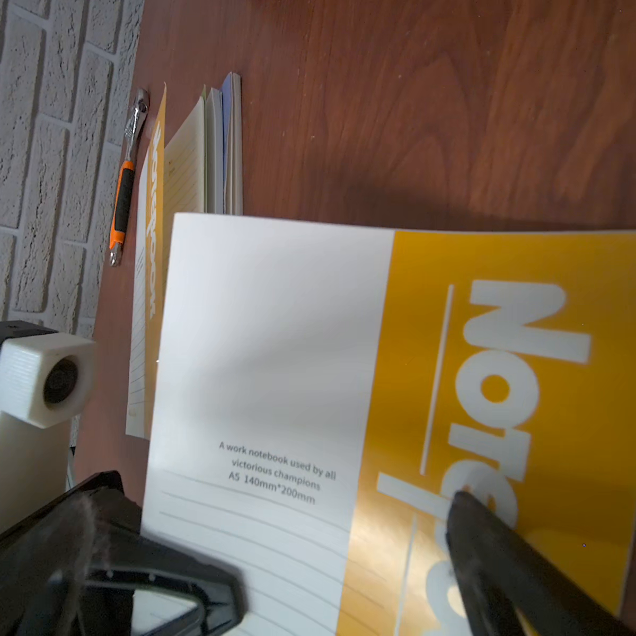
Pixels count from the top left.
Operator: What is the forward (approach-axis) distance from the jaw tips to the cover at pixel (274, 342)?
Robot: 4.2 centimeters
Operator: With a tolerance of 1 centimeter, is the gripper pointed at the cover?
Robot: Nope
